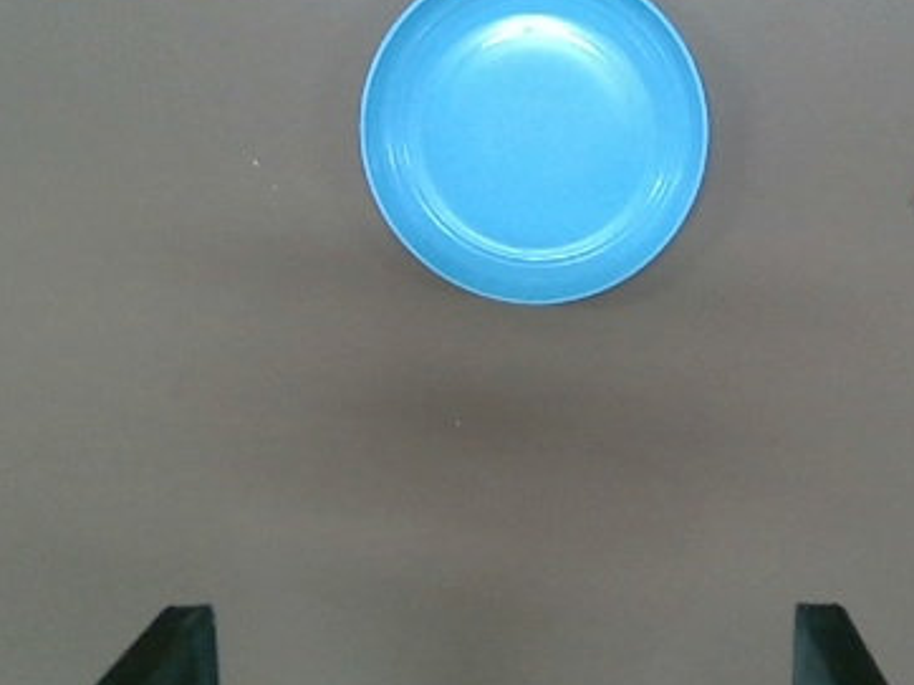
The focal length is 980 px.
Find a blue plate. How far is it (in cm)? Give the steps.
Pixel: (531, 104)
Opposite edges: (362, 130), (708, 130)
Size in the image = 708 − 362 = 346 px
Physical size ≈ 19.7 cm
Depth = focal length × physical size / size in the image = 980 × 19.7 / 346 = 55.8 cm
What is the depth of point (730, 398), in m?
0.612
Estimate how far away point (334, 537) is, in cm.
63.5
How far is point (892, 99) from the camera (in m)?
0.572
